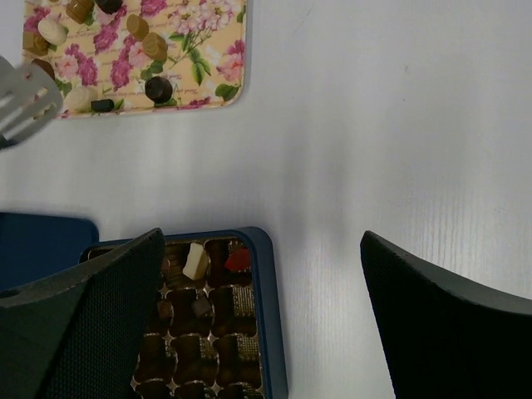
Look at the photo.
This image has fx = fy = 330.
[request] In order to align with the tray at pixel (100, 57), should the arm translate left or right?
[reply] left
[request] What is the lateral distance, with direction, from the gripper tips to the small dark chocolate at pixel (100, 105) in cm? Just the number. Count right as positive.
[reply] -18.9
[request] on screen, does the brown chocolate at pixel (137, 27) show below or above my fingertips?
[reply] above
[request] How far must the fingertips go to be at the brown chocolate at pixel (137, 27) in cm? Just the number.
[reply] 31.7
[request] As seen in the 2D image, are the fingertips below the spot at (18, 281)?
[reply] no
